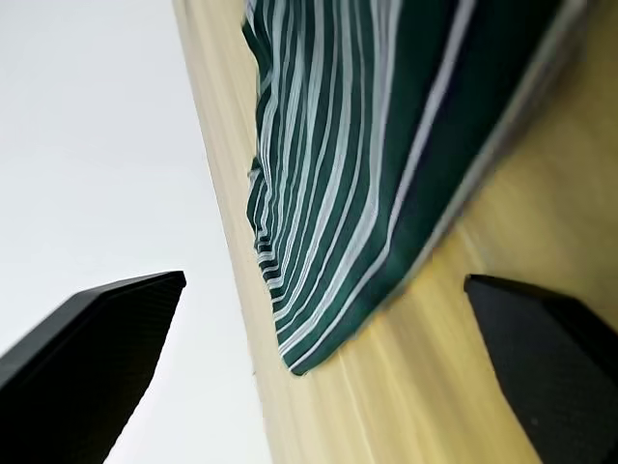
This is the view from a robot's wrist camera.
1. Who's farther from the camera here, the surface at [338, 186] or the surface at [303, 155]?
The surface at [303, 155].
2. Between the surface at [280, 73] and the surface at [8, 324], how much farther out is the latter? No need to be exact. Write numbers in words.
Three hundred eighty-four millimetres.
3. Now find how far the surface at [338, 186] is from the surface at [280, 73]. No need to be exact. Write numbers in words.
One hundred eight millimetres.
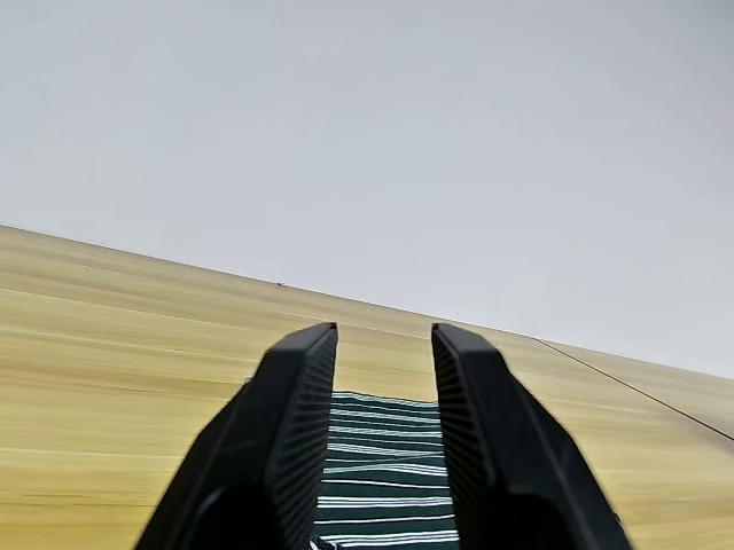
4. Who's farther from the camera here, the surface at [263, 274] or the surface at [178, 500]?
The surface at [263, 274].
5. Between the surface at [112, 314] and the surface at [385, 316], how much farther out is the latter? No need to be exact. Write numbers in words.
Three hundred sixty-eight millimetres.
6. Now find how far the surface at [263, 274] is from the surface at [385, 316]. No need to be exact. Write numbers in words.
Three hundred three millimetres.
